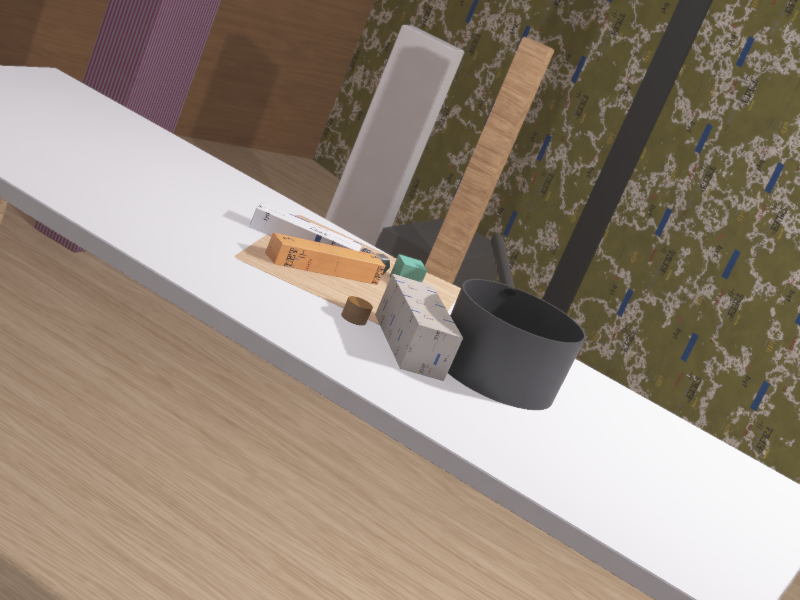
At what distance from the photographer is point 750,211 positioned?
4.904 meters

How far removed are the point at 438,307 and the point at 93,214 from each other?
21.00 inches

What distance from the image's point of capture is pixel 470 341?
2.096 metres

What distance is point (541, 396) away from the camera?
6.947 feet

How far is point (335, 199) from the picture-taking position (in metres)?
4.719

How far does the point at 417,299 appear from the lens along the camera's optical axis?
2.144 meters

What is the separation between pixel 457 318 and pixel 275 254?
0.332 meters

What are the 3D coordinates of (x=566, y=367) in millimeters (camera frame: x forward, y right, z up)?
(2125, 245, -99)

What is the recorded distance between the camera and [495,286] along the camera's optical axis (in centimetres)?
223.7

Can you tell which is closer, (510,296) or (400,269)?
(510,296)

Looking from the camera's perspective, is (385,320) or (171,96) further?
(171,96)

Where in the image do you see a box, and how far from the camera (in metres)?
(296, 227), 2.385 metres

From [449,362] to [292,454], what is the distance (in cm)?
170.0

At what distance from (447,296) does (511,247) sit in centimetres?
323.1

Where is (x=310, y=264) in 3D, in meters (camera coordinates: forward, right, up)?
(2.300, -0.142, 0.056)

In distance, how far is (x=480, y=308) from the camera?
82.05 inches

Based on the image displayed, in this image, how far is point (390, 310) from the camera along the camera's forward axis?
217.2 centimetres
